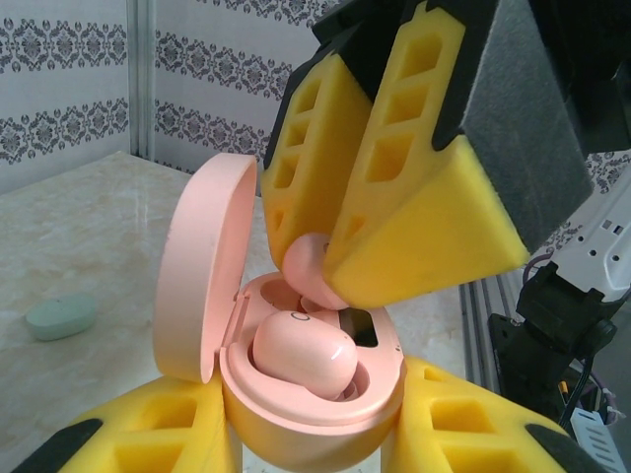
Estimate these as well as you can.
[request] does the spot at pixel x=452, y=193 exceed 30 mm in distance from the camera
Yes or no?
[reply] yes
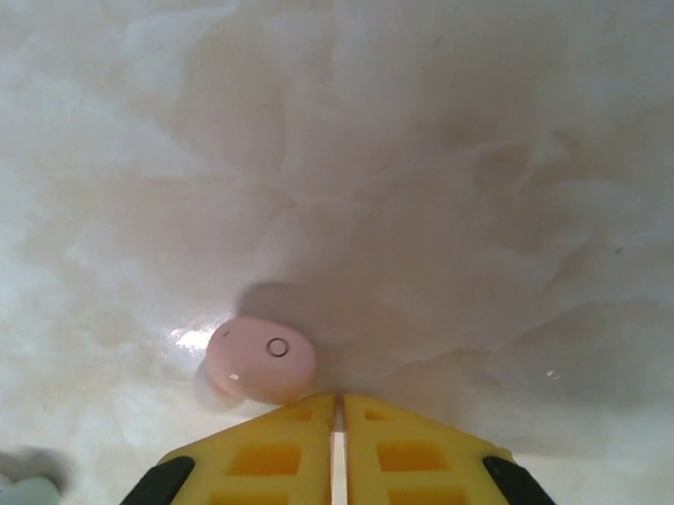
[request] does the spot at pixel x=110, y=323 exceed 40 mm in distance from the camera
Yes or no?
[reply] yes
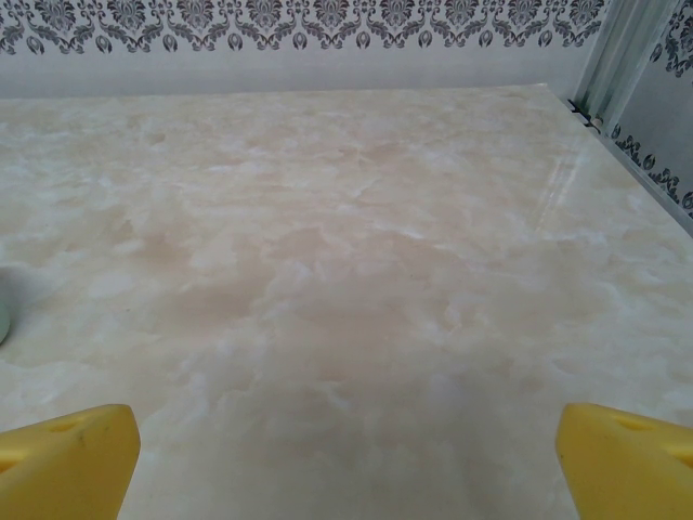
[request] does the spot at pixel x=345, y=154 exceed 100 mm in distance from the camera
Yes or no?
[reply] yes
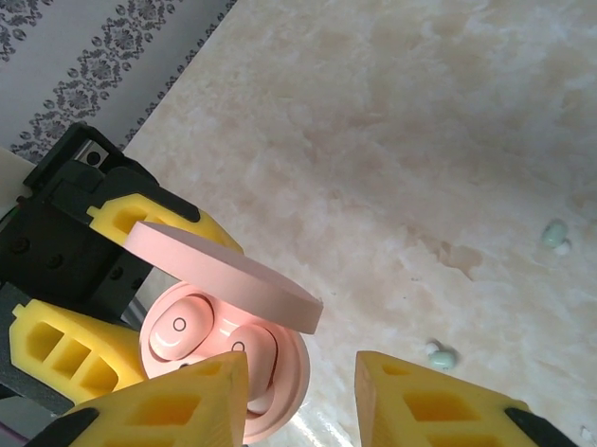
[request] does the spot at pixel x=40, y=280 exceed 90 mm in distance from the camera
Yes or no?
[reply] yes
